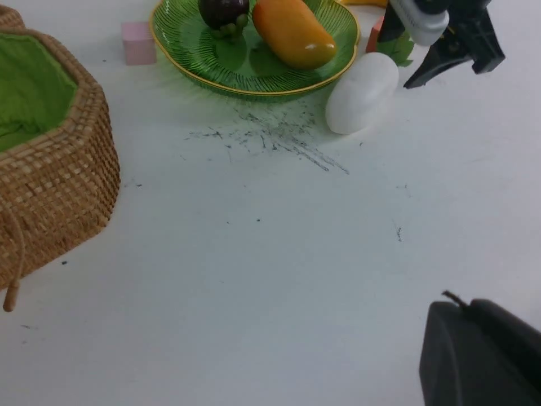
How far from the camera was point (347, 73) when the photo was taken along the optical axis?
1.877 ft

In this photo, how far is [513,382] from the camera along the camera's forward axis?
0.081 m

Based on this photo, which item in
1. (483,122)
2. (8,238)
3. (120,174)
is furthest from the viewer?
(483,122)

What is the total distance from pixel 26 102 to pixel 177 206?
0.545 ft

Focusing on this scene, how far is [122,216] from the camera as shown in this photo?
0.483 meters

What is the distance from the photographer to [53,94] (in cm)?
44.4

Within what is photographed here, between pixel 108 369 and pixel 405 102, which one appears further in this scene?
pixel 405 102

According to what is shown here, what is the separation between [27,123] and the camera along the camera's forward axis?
482 mm

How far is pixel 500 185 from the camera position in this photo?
576 mm

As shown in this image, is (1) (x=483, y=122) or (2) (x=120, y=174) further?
(1) (x=483, y=122)

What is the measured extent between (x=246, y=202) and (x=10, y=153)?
0.757ft

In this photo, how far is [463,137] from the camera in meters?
0.625

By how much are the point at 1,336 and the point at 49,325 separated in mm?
35

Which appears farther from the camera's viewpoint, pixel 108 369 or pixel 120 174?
pixel 120 174

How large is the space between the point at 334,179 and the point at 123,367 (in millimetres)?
288

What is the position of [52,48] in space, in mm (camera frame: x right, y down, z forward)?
(-177, -126, 416)

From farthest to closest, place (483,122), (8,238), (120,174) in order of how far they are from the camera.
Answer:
(483,122) → (120,174) → (8,238)

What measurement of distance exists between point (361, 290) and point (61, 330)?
0.854 ft

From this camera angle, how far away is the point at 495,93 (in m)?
0.665

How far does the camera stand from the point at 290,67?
614mm

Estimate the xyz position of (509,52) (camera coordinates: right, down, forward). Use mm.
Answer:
(332, -210, 719)

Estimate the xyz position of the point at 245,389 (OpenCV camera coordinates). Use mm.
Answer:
(-19, 146, 397)

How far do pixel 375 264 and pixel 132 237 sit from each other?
0.232 m
